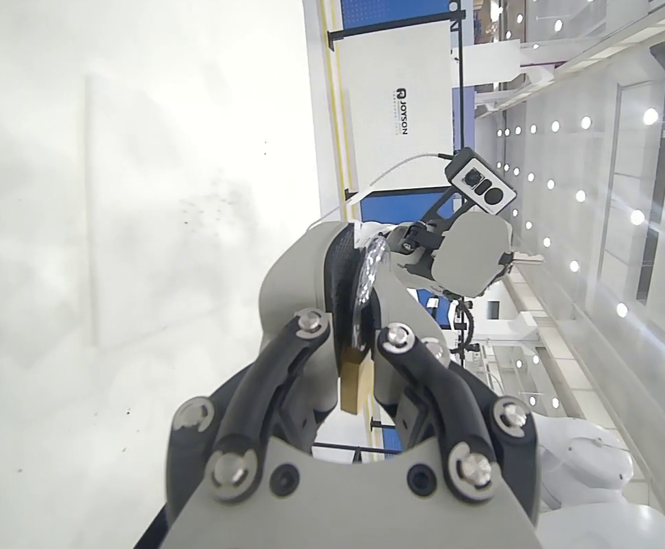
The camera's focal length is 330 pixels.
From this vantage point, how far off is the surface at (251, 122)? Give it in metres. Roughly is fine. 0.44 m
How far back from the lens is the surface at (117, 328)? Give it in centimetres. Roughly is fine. 27 cm
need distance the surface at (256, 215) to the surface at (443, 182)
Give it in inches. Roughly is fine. 117 in
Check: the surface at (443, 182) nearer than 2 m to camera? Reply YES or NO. NO
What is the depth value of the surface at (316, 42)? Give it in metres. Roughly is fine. 2.50 m
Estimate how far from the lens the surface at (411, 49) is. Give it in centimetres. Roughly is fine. 264 cm
